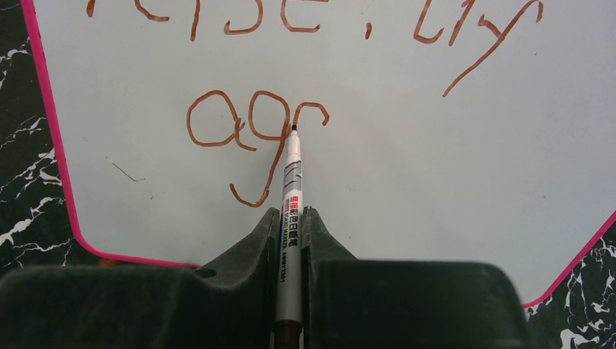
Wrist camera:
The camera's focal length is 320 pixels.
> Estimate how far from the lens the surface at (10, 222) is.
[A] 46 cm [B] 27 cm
B
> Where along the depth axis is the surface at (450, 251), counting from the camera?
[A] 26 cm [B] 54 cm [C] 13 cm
A
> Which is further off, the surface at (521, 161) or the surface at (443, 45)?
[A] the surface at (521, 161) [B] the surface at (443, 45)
A
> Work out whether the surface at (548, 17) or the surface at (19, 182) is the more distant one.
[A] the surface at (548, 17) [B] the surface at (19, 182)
B
